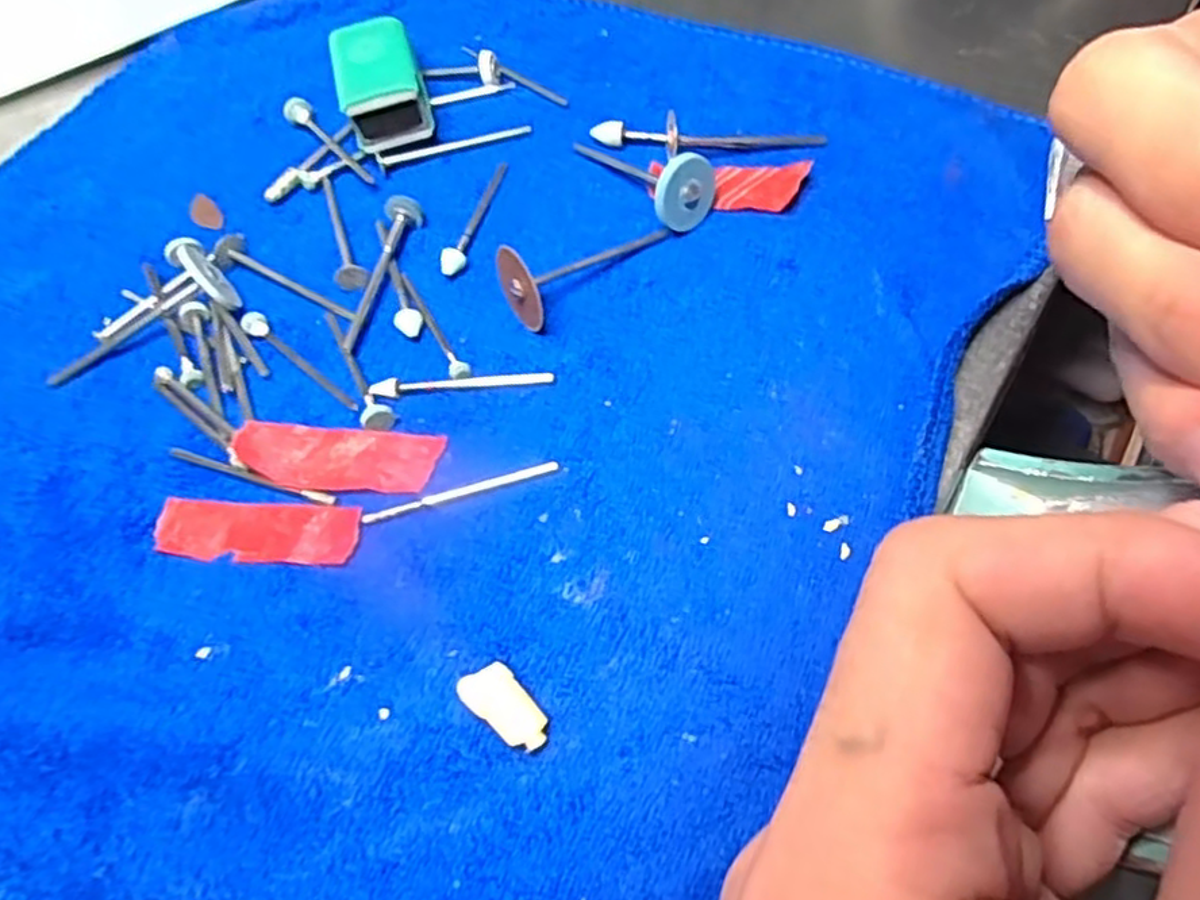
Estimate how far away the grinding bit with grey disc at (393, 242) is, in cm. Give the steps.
Edges: (404, 195), (355, 351)
Actual size ≈ 4.2 cm
Apparent size = sqrt((404 - 355)^2 + (351 - 195)^2) = 164 px
Focal length ≈ 830 px
Depth = focal length * actual size / apparent size = 830 * 4.2 / 164 = 21.3 cm
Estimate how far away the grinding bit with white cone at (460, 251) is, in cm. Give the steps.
Edges: (499, 164), (450, 277)
Actual size ≈ 3.3 cm
Apparent size = sqrt((499 - 450)^2 + (277 - 164)^2) = 123 px
Depth = focal length * actual size / apparent size = 830 * 3.3 / 123 = 22.3 cm
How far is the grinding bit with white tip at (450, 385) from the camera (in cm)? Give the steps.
Edges: (368, 389), (554, 381)
Actual size ≈ 4.4 cm
Apparent size = sqrt((554 - 368)^2 + (389 - 381)^2) = 186 px
Depth = focal length * actual size / apparent size = 830 * 4.4 / 186 = 19.6 cm
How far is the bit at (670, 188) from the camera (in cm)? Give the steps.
Edges: (581, 144), (683, 233)
Actual size ≈ 3.7 cm
Apparent size = sqrt((683 - 581)^2 + (233 - 144)^2) = 135 px
Depth = focal length * actual size / apparent size = 830 * 3.7 / 135 = 22.7 cm
